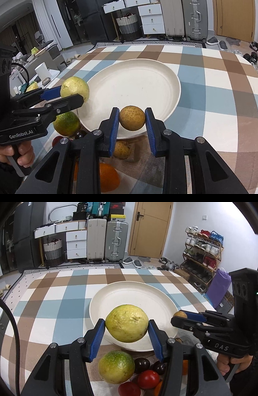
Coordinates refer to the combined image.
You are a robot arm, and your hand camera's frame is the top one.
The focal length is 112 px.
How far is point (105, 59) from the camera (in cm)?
36.1
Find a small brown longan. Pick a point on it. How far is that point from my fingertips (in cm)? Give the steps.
Where the fingertips would meet: at (132, 114), depth ≈ 12.9 cm
Small brown longan: at (132, 118), depth ≈ 9.9 cm
Ahead = object depth - fingertip depth = 9.9 - 12.9 = -3.0 cm
Right of the fingertips ≈ 0.0 cm
Down from the fingertips ≈ -0.5 cm
Straight-line distance = √(ahead² + right² + down²) = √((-3.0)² + 0.0² + (-0.5)²) = 3.0 cm
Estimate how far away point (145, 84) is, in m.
0.213
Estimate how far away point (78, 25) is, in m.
2.023
